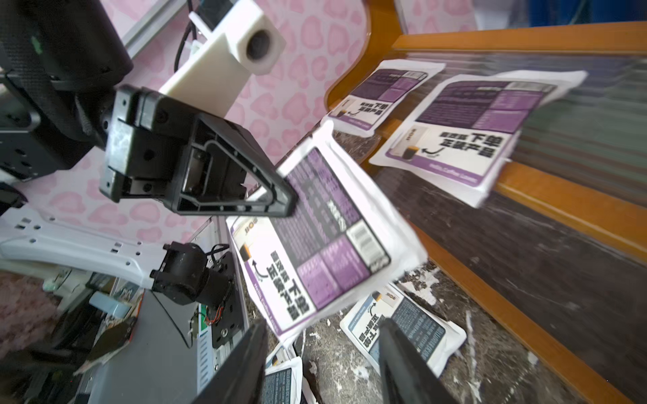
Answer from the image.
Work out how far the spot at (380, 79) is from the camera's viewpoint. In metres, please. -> ~0.283 metres
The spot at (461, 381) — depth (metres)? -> ~0.225 metres
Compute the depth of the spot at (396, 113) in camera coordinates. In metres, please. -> ~0.232 metres
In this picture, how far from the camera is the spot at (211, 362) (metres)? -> ~0.411 metres
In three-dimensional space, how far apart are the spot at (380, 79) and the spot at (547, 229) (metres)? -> ~0.248 metres
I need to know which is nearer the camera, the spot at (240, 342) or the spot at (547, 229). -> the spot at (240, 342)
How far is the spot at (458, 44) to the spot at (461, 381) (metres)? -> ~0.333 metres
